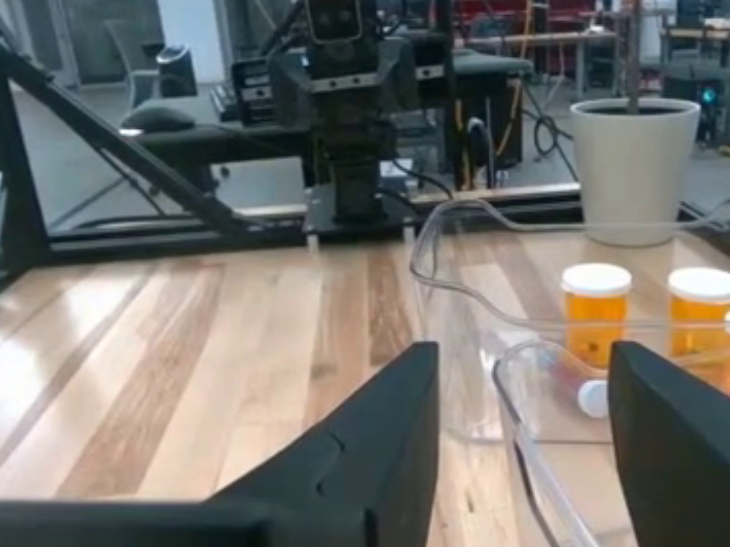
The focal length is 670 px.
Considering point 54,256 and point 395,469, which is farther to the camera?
point 54,256

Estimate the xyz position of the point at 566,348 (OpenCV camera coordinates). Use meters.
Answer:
(0.146, 0.054, 0.469)

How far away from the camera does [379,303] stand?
56.6cm

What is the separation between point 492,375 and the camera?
44.5 centimetres

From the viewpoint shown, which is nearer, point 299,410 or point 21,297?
point 299,410

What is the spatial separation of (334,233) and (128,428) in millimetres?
338

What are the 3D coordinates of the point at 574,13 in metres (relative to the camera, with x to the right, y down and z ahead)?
(1.236, -1.534, 3.734)

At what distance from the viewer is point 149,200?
0.727 metres

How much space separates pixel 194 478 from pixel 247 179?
0.518 meters

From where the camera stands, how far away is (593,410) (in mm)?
400

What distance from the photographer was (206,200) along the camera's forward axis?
71.8cm

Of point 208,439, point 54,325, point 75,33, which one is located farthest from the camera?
point 75,33

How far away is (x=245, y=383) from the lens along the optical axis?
0.468 meters

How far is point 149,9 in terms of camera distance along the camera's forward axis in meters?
3.774

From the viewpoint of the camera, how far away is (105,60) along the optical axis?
12.507 ft

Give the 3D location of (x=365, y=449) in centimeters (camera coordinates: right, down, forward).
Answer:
(0.0, 1.8, 7.0)

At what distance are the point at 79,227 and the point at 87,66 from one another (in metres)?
3.459

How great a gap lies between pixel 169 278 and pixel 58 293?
0.314 ft

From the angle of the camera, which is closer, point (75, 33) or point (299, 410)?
point (299, 410)

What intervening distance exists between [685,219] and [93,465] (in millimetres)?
619

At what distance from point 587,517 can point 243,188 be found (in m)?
0.598

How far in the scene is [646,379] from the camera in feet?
0.273

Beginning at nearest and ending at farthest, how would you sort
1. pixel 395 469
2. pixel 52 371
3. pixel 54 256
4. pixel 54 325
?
pixel 395 469 → pixel 52 371 → pixel 54 325 → pixel 54 256
